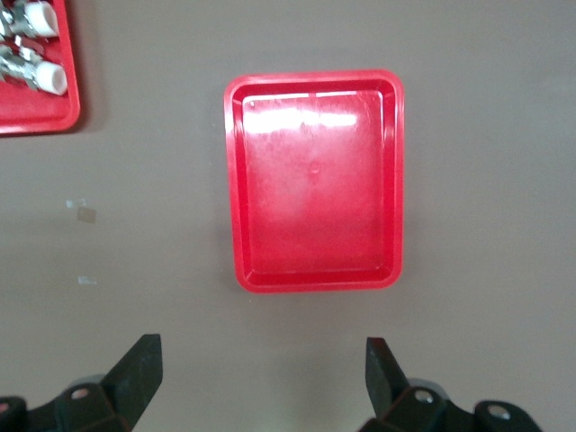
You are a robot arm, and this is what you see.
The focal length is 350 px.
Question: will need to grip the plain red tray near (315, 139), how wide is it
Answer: 0.263 metres

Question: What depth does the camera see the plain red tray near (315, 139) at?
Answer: 0.546 metres

